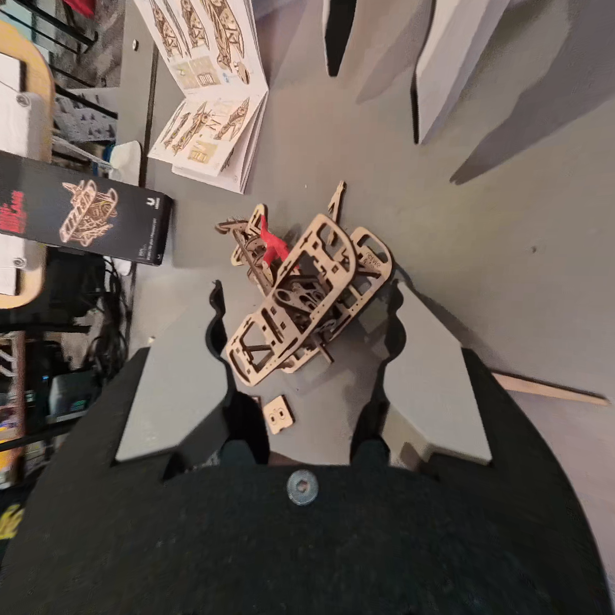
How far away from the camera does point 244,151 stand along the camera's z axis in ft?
0.79

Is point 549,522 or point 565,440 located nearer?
point 549,522

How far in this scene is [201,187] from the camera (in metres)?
0.31

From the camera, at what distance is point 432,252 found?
148 mm

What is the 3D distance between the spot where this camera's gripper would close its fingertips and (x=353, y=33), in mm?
177

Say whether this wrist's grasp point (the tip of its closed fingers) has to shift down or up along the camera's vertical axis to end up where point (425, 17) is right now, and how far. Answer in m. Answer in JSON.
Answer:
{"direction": "up", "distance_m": 0.152}

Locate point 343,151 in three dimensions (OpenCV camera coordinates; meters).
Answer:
(0.025, -0.111, 0.184)

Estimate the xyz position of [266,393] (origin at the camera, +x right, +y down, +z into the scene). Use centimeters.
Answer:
(-3.8, 7.9, 23.7)

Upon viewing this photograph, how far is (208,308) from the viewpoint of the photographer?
0.11 m

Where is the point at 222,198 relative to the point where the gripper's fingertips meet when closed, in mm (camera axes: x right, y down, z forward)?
(-92, -103, 126)

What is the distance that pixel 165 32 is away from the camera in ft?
0.86

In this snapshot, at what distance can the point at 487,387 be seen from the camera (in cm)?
7.5

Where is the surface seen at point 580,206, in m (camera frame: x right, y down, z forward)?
(0.117, -0.043, 0.110)

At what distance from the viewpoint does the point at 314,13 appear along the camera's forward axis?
19.8 centimetres

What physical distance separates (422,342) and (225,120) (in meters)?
0.28

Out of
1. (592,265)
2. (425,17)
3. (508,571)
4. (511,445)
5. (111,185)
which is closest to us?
(508,571)

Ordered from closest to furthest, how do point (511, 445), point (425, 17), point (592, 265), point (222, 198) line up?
point (511, 445)
point (592, 265)
point (425, 17)
point (222, 198)

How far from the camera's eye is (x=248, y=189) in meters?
0.25

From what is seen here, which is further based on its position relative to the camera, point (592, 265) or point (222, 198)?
point (222, 198)

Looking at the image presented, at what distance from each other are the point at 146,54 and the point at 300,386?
55.7 centimetres

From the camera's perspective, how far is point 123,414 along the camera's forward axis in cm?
6.7

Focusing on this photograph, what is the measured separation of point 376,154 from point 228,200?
16.5 centimetres

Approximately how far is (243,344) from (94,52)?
4618mm

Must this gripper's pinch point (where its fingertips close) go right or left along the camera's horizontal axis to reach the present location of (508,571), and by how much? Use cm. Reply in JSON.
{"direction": "right", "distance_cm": 3.1}

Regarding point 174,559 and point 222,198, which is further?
point 222,198

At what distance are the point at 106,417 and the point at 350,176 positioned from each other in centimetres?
18.5

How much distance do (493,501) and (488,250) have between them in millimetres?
118
